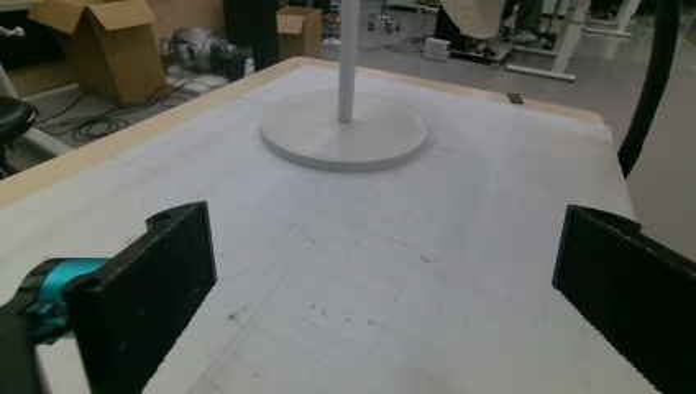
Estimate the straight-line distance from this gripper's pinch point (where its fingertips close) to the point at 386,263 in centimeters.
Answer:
16.6

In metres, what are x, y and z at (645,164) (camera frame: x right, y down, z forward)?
(1.584, -0.172, 1.880)

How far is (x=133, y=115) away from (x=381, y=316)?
2.24m

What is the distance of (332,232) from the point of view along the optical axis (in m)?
0.30

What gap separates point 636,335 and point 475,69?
325.0 centimetres

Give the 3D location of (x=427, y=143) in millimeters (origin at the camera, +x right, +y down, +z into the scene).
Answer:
(96, -65, 433)

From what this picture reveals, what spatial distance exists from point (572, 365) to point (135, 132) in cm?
48.4

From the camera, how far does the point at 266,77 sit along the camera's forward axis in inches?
23.88

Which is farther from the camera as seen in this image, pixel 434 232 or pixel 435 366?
pixel 434 232

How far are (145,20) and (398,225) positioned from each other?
2.23m

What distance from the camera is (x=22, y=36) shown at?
6.859 ft

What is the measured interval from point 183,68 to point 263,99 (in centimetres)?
229.4

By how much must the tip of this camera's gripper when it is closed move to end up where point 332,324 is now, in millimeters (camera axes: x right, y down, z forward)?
(-20, 74, 114)

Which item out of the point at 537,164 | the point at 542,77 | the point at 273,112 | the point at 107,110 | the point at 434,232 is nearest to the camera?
the point at 434,232

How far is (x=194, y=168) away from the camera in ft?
1.21

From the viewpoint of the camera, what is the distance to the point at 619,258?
0.07 metres

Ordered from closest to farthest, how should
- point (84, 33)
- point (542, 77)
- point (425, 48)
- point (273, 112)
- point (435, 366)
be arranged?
point (435, 366)
point (273, 112)
point (84, 33)
point (542, 77)
point (425, 48)

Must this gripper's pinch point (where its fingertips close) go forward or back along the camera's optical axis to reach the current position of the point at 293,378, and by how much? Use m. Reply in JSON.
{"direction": "forward", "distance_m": 0.085}

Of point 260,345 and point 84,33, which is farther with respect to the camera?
point 84,33

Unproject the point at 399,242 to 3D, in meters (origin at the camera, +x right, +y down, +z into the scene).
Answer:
(0.042, 0.037, 0.293)

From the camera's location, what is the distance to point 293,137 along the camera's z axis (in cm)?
40.7

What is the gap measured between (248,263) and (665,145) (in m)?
2.66

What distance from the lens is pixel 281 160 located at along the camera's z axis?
38.7 cm

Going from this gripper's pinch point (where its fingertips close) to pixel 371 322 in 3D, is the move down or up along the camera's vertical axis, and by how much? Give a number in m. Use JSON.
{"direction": "down", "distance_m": 0.074}

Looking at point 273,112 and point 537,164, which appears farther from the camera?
point 273,112

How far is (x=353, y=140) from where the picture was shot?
16.02 inches

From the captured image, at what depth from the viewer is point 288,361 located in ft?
0.68
